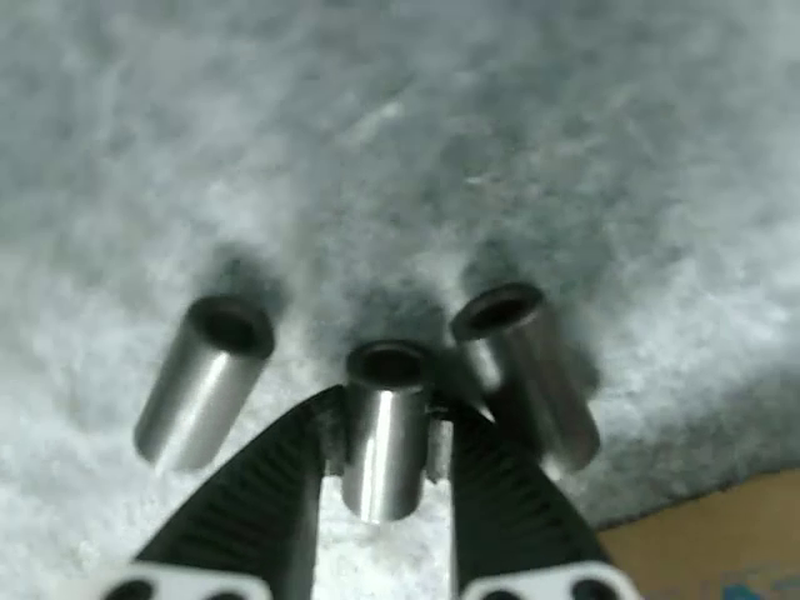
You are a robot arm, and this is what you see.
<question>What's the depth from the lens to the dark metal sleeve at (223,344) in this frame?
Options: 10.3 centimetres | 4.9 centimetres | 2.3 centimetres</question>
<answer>10.3 centimetres</answer>
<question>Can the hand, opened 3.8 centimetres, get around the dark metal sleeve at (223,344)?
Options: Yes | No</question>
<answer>Yes</answer>
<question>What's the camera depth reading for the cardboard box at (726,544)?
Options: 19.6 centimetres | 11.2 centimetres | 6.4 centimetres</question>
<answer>11.2 centimetres</answer>
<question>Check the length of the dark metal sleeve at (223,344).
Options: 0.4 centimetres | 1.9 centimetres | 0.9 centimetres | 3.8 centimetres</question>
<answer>3.8 centimetres</answer>
